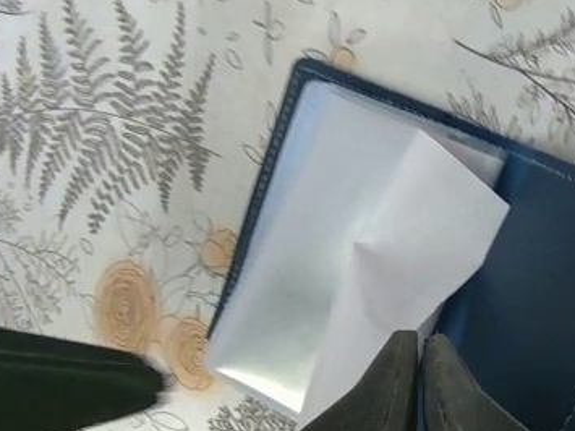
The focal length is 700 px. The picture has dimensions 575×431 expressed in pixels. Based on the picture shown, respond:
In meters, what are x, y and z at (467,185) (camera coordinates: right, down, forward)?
(0.043, -0.007, 0.163)

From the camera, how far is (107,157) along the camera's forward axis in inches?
11.91

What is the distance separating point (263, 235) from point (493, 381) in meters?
0.095

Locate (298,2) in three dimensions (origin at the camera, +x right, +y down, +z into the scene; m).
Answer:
(0.005, -0.070, 0.240)

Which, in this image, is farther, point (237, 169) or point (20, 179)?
point (20, 179)

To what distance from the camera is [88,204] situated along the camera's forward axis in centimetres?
31.0

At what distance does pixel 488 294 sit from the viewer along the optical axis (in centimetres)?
16.0

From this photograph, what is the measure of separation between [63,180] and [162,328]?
8.6 centimetres

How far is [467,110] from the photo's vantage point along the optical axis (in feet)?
0.647

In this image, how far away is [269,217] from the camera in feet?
0.759

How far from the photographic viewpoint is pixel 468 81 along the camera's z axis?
0.646 feet

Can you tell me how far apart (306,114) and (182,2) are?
86 mm

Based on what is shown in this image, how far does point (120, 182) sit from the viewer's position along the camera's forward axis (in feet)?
0.974

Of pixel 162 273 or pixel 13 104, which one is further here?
pixel 13 104

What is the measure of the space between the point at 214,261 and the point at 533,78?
0.131 metres

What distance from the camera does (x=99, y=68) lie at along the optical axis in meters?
0.309

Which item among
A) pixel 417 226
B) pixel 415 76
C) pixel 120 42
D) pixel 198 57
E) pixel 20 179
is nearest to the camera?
pixel 417 226

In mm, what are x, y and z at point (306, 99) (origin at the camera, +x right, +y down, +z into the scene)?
(7, -36, 224)

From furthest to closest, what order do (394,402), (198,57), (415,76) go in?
(198,57) → (415,76) → (394,402)

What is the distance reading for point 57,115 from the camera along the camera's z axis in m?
0.327

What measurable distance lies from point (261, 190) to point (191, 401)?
85 millimetres

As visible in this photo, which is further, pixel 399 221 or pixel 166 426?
pixel 166 426

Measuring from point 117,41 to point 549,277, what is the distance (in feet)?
0.698
